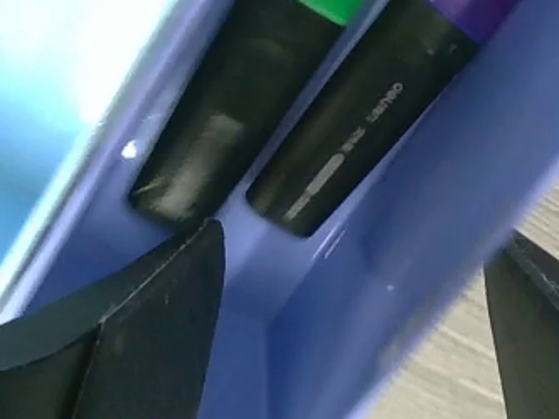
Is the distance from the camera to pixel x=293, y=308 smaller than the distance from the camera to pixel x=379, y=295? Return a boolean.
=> false
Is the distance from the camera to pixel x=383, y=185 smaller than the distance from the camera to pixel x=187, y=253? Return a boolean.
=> false
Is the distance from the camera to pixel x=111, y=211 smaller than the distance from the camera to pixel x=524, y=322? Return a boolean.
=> false
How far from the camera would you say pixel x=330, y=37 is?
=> About 16.5 centimeters from the camera.
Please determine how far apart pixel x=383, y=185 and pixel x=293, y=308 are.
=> Estimated: 4.7 centimeters.
